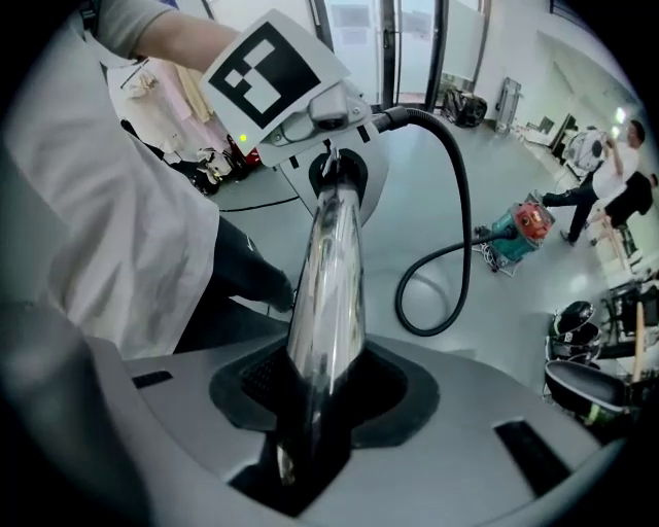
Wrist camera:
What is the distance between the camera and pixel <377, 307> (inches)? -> About 34 in
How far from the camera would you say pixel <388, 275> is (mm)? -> About 914 mm
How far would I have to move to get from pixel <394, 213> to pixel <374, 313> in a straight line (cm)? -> About 72 cm
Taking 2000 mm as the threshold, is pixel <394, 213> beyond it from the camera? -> No
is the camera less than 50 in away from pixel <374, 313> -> Yes
